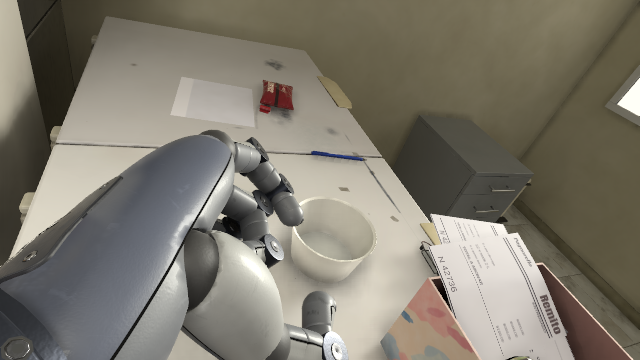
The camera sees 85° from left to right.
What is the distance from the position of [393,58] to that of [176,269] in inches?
73.17

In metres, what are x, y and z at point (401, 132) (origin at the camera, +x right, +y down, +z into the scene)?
(0.500, -0.291, 2.135)

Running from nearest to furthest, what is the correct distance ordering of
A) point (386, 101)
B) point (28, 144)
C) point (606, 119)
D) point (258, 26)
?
1. point (28, 144)
2. point (258, 26)
3. point (386, 101)
4. point (606, 119)

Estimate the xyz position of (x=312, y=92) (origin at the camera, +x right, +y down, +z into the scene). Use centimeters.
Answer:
(-2.3, -27.0, 107.6)

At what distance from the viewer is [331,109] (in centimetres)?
101.7

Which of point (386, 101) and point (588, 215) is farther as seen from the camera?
point (588, 215)

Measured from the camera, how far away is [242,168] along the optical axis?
163mm

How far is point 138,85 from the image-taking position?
0.83 m

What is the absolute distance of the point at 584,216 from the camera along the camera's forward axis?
229.9 cm

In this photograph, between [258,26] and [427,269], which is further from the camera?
[258,26]

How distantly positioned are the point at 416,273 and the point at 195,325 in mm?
553

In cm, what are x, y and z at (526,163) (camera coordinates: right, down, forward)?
(158.4, -12.7, 267.0)

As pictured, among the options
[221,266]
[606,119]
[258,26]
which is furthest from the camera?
[606,119]

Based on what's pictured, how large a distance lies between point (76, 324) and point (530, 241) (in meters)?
2.83

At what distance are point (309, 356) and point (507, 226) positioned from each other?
2.73 m

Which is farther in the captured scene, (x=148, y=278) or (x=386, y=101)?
(x=386, y=101)

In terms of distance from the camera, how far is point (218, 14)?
139.7cm

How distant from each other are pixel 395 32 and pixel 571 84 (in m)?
1.47

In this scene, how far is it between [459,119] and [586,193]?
1.00 metres

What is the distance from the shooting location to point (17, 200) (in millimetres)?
688

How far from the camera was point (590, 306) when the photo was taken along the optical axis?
6.772 feet

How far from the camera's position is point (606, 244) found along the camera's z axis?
85.95 inches

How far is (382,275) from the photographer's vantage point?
1.876ft
